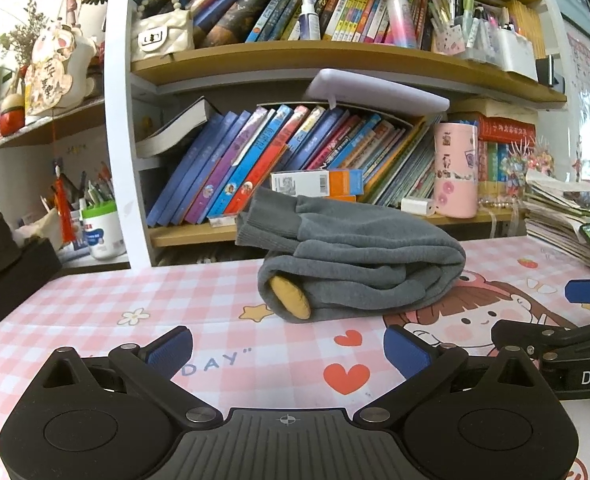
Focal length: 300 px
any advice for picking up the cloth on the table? Pinch a thick fold and lift slowly, since a yellow object is tucked inside and could roll out.
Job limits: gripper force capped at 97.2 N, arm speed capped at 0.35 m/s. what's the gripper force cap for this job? 97.2 N
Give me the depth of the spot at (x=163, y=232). 47.8 cm
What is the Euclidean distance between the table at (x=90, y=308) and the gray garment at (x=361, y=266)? 32.8 cm
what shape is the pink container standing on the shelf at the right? It's an upright cylinder.
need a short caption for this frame A gripper faces a bundled grey cloth on a pink checkered tabletop, with packed bookshelves behind it.
